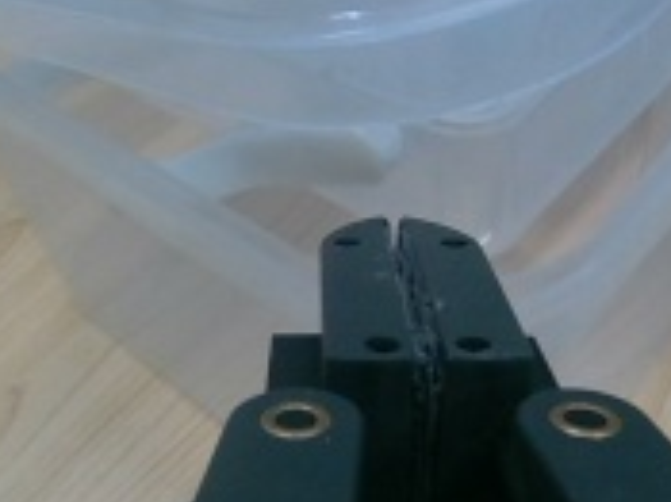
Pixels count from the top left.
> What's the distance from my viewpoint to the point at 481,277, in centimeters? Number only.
10.1
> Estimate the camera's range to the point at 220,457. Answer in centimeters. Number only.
7.1
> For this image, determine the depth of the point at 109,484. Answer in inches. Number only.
8.8
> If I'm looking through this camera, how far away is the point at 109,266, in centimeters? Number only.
22.6
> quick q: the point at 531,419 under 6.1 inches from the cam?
Yes.
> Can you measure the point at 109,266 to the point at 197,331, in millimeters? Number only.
35
